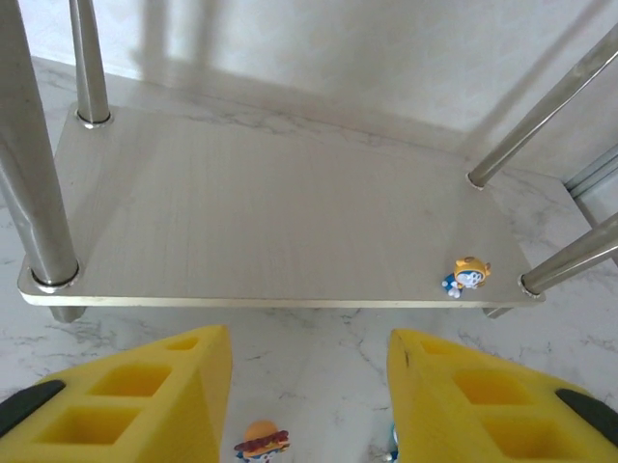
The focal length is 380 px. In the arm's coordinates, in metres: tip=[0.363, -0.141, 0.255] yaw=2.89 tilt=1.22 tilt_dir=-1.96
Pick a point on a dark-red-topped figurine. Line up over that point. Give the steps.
Dark-red-topped figurine: at (262, 444)
Going straight down, the gripper lands at: (201, 452)
Error right in the image ≈ 0.043 m
Error up in the image ≈ 0.011 m
Image right, in the arm's axes = (cos(yaw), sin(yaw)) = (cos(2.89), sin(2.89)) = (-0.969, 0.249)
Image up, in the arm's axes = (-sin(yaw), cos(yaw)) = (-0.249, -0.969)
Move = error right × image right + error up × image up = 0.043 × (-0.969, 0.249) + 0.011 × (-0.249, -0.969) = (-0.044, 0.000) m
Goal = tip + move = (0.363, -0.141) + (-0.044, 0.000) = (0.319, -0.141) m
Distance to move = √((-0.044)² + 0.000²) = 0.044 m
Lined up before the move (within 0.02 m)? 0.044 ≥ 0.02, so no
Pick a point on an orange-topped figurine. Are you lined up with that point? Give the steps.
Orange-topped figurine: at (470, 275)
Going straight down, the gripper lands at: (201, 452)
Error right in the image ≈ 0.212 m
Error up in the image ≈ 0.154 m
Image right, in the arm's axes = (cos(yaw), sin(yaw)) = (cos(2.89), sin(2.89)) = (-0.969, 0.249)
Image up, in the arm's axes = (-sin(yaw), cos(yaw)) = (-0.249, -0.969)
Move = error right × image right + error up × image up = 0.212 × (-0.969, 0.249) + 0.154 × (-0.249, -0.969) = (-0.244, -0.096) m
Goal = tip + move = (0.363, -0.141) + (-0.244, -0.096) = (0.119, -0.237) m
Distance to move = √((-0.244)² + (-0.096)²) = 0.262 m
Lined up (within 0.02 m)? 0.262 ≥ 0.02, so no
